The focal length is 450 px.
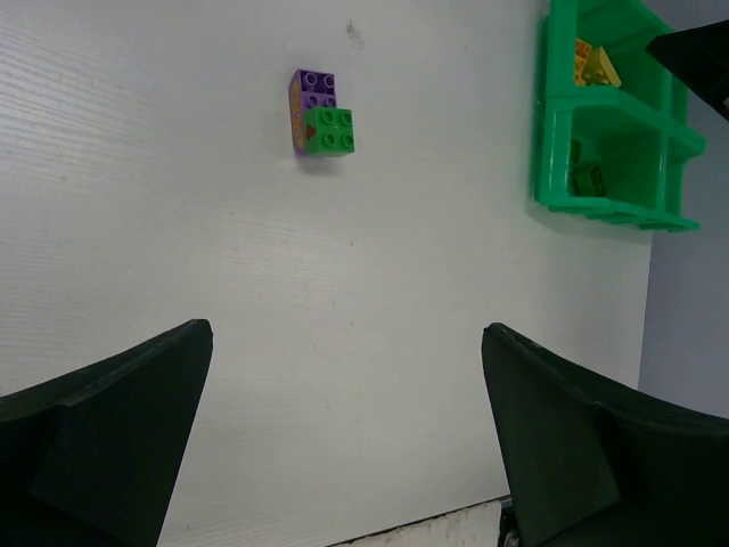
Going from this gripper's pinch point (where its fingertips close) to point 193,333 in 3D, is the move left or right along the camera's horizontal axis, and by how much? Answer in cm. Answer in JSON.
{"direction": "left", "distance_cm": 4.5}

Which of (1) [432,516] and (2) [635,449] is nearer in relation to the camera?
(2) [635,449]

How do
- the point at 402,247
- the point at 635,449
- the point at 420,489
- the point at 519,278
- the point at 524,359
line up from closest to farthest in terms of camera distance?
1. the point at 635,449
2. the point at 524,359
3. the point at 402,247
4. the point at 420,489
5. the point at 519,278

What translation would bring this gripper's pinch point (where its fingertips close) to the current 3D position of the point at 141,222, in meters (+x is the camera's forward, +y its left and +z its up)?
(0.133, 0.134, 0.053)

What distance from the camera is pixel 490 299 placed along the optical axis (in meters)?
0.486

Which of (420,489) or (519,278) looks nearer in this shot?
(420,489)

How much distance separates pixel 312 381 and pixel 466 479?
0.767 ft

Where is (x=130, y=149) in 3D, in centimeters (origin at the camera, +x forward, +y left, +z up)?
(27.7, 14.4, 8.2)

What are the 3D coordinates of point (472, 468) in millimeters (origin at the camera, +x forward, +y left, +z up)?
(482, -122, -205)

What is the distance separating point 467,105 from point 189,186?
0.966 feet

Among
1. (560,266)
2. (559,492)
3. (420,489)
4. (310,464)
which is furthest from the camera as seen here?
(560,266)

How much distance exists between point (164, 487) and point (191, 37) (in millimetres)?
288

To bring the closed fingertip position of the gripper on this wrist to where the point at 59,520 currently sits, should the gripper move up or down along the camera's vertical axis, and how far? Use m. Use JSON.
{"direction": "down", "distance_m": 0.025}

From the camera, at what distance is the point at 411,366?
423mm

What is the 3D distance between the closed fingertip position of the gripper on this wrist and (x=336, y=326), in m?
0.224

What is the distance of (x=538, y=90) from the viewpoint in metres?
0.520

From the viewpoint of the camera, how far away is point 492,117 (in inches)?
18.69

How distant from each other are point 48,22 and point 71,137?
2.49 inches

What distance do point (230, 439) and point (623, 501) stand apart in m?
0.299

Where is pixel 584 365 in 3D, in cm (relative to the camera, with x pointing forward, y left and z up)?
(61.1, -31.1, -11.8)

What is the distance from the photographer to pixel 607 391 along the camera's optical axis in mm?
87

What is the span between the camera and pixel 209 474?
31.5 cm

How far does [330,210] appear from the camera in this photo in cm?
36.4

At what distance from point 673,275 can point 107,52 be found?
0.836m

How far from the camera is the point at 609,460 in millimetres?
73

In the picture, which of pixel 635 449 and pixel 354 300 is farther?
pixel 354 300

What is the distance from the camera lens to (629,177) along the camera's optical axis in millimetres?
574
